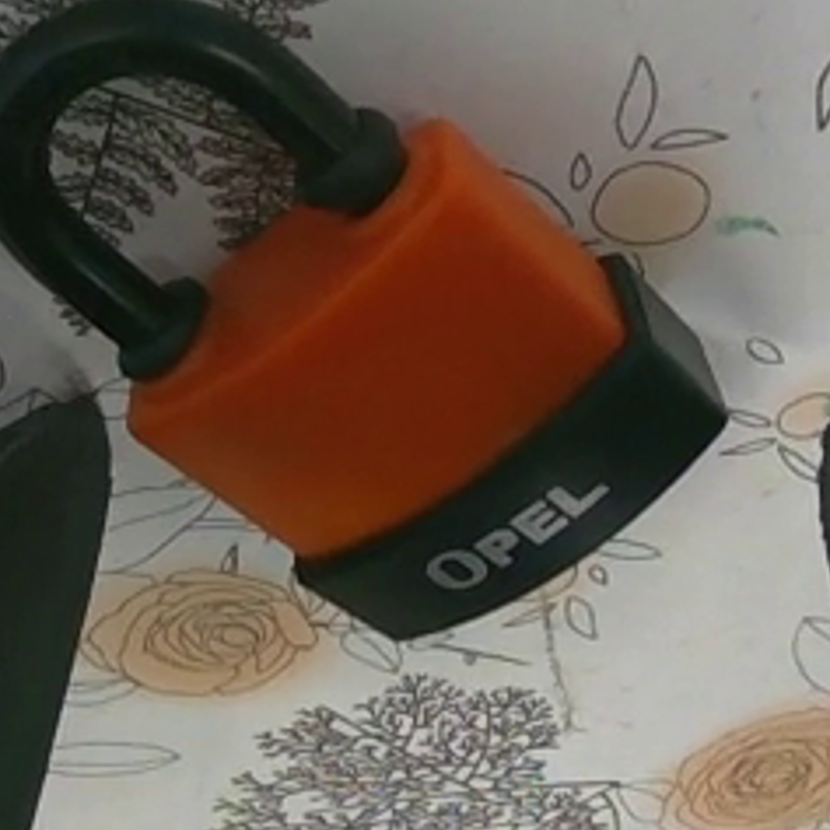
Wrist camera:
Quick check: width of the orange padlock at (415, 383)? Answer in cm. 4.2
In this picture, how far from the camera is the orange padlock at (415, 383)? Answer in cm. 12.5
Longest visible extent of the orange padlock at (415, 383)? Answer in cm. 7.2
